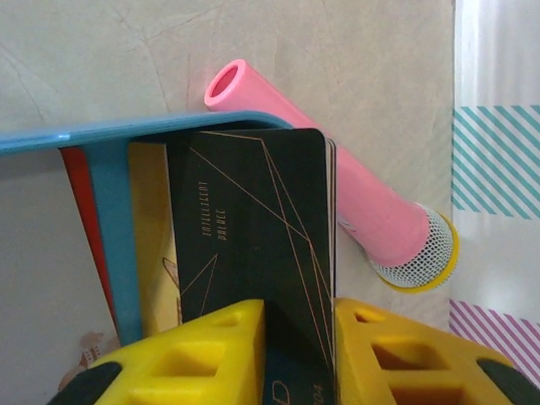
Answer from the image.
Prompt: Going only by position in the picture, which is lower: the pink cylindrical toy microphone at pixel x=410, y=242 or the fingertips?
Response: the fingertips

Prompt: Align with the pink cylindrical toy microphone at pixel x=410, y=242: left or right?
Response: right

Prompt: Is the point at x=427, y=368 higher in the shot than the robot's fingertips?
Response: no

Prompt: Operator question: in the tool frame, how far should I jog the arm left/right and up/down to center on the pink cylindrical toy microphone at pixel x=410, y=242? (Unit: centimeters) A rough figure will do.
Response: right by 6 cm, then down by 5 cm

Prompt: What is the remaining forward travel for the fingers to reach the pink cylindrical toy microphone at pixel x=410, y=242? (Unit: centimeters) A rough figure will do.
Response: 10 cm

